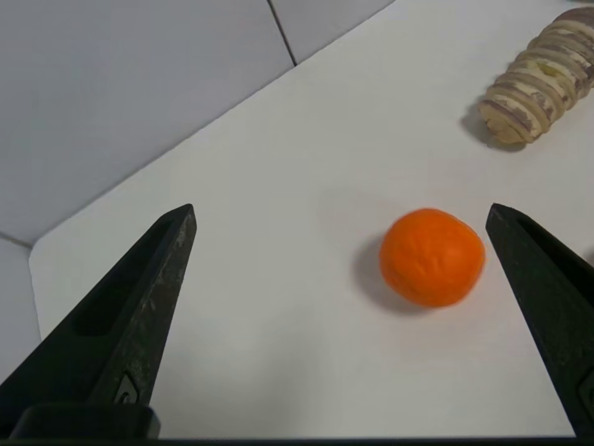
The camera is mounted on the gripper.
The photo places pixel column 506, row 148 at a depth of 36.0 cm.
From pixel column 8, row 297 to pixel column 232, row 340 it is 26.5 cm.
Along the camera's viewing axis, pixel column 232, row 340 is 37.3 cm out.
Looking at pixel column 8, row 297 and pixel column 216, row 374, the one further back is pixel column 8, row 297.
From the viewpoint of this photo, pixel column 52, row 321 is 45.4 cm away.
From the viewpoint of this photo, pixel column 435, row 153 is 38.1 cm away.
